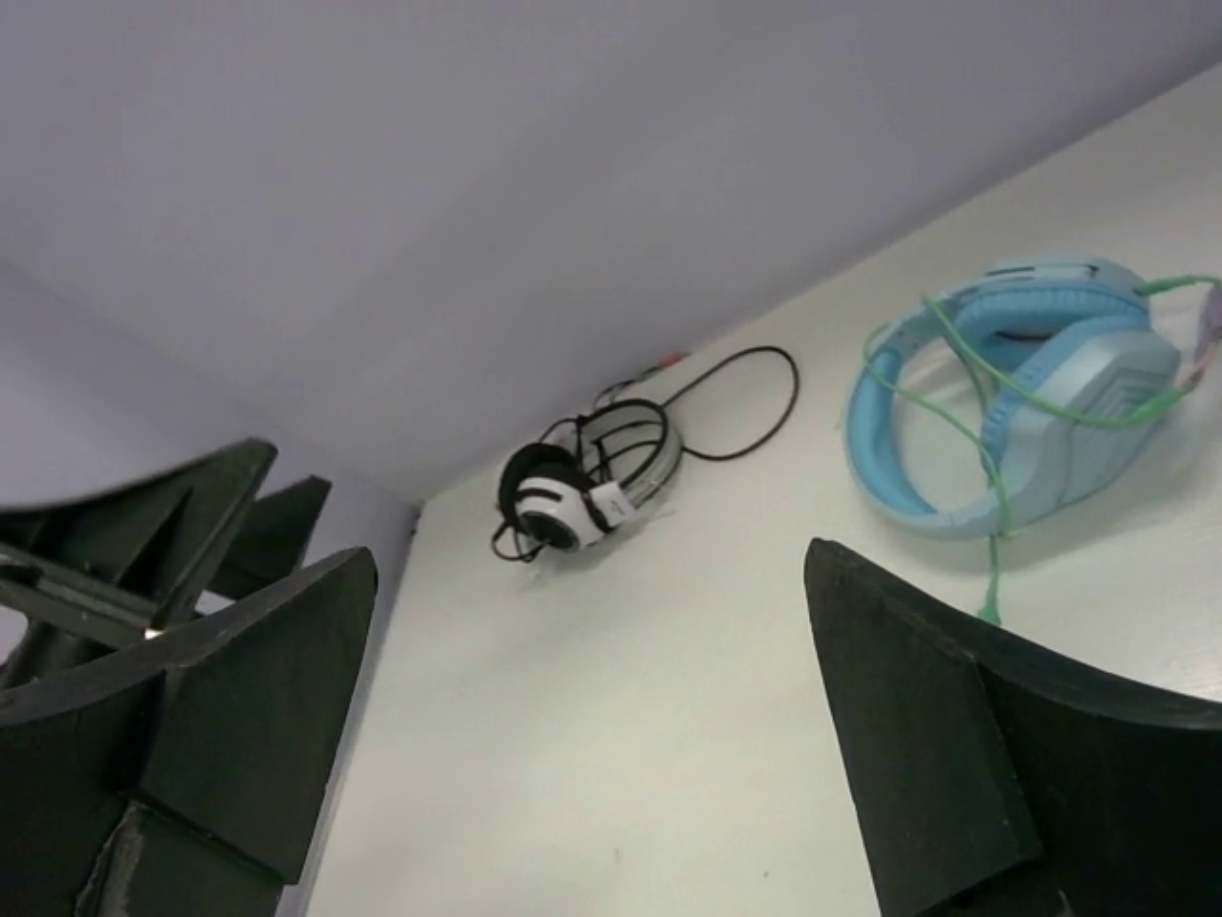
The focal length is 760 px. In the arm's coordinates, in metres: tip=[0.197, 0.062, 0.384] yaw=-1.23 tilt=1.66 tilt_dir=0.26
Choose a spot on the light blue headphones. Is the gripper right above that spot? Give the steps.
Light blue headphones: pixel (1058, 323)
Where the gripper would land: below the picture
Error right in the picture ≈ 0.117 m
Error up in the picture ≈ 0.298 m
Picture right, in the arm's axes = (cos(yaw), sin(yaw)) = (cos(-1.23), sin(-1.23)) = (0.334, -0.942)
Picture up, in the arm's axes = (-sin(yaw), cos(yaw)) = (0.942, 0.334)
Move = error right * picture right + error up * picture up = 0.117 * (0.334, -0.942) + 0.298 * (0.942, 0.334) = (0.320, -0.011) m
Goal = tip + move = (0.197, 0.062) + (0.320, -0.011) = (0.517, 0.051) m
Length of the move = sqrt(0.320^2 + (-0.011)^2) = 0.320 m
Lined up (within 0.02 m)? 0.320 >= 0.02, so no
